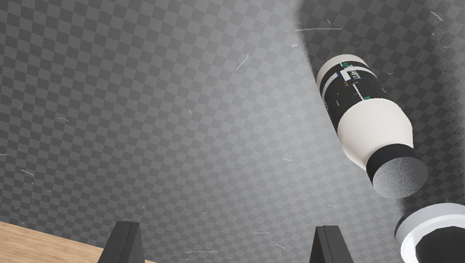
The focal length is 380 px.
**How much reach is still needed along the approach axis to get level with the surface at (135, 63)?**
Roughly 21.1cm ahead of the tips.

**Tell me whether the surface at (146, 137) or the bottle at (371, 126) is closer to the end effector's fingertips.**
the bottle at (371, 126)

**In this wrist-cam shot, is the surface at (6, 27) right of the fingers? True or false?**
false

**For the gripper to line up with the surface at (6, 27), what vertical move in the gripper's frame is needed?**
Approximately 1.7cm up.

**How much reach is still needed along the approach axis to get level with the surface at (6, 27)?**
Close to 21.2cm.

